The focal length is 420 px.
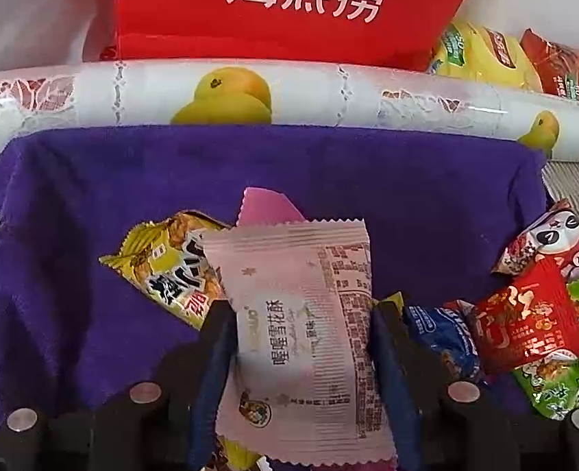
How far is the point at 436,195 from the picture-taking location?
266 mm

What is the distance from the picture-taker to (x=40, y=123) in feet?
0.595

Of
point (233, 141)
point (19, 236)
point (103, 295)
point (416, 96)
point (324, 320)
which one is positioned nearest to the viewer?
point (324, 320)

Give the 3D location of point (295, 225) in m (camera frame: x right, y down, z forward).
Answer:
(0.002, -0.003, 0.139)

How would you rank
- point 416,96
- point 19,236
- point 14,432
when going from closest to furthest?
point 14,432 < point 19,236 < point 416,96

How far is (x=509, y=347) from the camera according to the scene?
7.29 inches

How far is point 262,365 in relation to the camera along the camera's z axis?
0.115 m

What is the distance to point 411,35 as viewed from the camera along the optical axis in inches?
10.07

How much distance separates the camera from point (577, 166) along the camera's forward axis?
1.188 ft

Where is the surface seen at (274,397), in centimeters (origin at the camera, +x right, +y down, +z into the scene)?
(-0.4, 4.6, 11.3)

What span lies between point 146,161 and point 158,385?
152mm

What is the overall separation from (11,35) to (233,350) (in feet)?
0.688

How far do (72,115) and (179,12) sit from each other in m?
0.089

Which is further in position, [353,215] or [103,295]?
[353,215]

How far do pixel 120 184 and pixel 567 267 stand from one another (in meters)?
0.248

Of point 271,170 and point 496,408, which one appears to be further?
point 271,170

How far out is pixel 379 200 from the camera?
25.5 centimetres

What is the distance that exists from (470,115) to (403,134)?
0.181 ft

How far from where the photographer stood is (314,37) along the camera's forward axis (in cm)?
24.8

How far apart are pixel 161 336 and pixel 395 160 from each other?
171mm

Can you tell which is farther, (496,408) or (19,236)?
(19,236)

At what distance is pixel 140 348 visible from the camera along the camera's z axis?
6.93 inches

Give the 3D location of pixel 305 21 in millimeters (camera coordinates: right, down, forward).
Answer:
(9, -131, 236)
